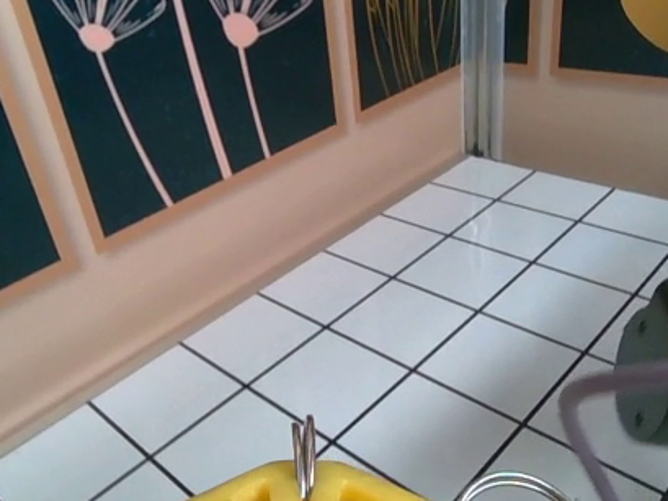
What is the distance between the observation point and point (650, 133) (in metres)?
0.801

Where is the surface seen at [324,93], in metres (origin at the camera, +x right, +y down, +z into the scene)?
(-0.012, -0.174, 0.721)

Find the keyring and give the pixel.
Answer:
(304,454)

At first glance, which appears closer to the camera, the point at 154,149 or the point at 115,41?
the point at 115,41

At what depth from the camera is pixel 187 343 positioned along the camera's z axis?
0.605m

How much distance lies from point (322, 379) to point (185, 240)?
20.2 cm

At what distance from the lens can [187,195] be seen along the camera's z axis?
62.0cm

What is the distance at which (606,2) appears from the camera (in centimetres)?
77.6

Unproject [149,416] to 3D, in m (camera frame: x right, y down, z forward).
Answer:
(-0.153, 0.138, 0.525)

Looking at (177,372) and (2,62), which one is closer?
(2,62)

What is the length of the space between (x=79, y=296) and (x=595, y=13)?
669 mm

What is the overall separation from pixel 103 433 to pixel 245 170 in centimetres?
29.4

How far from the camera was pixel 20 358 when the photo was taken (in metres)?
0.538

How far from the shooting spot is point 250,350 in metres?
0.588

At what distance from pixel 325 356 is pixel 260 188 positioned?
21.2cm

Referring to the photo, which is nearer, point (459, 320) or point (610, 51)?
point (459, 320)

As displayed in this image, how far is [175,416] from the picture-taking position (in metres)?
0.522

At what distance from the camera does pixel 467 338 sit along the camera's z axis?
22.52 inches
